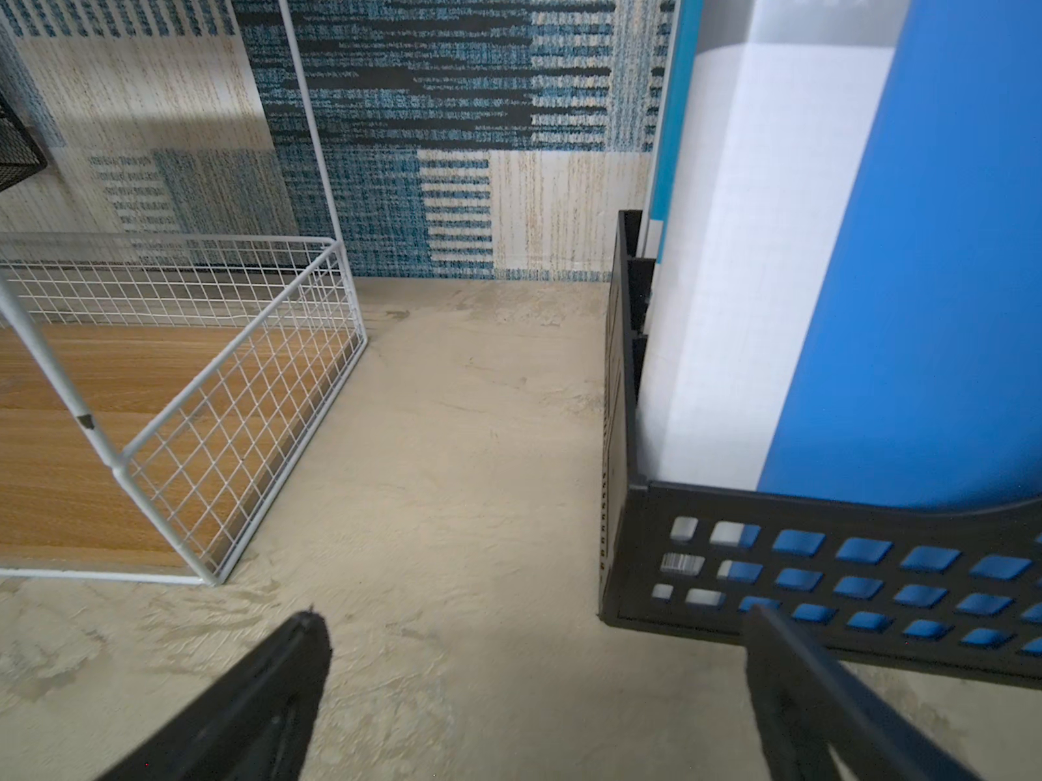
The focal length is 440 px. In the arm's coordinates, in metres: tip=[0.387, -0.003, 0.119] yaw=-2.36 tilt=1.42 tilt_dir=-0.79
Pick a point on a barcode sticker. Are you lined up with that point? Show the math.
Barcode sticker: pixel (682, 563)
Spot straight below the gripper: below the image
Gap right in the image ≈ 0.058 m
Gap up in the image ≈ 0.055 m
Image right, in the arm's axes = (cos(yaw), sin(yaw)) = (cos(-2.36), sin(-2.36)) = (-0.710, -0.704)
Image up, in the arm's axes = (-sin(yaw), cos(yaw)) = (0.704, -0.710)
Move = gap right × image right + gap up × image up = 0.058 × (-0.710, -0.704) + 0.055 × (0.704, -0.710) = (-0.002, -0.080) m
New position = tip + move = (0.387, -0.003) + (-0.002, -0.080) = (0.385, -0.083) m
Length of the move = √((-0.002)² + (-0.080)²) = 0.080 m
Lined up (within 0.02 m)? 0.080 ≥ 0.02, so no
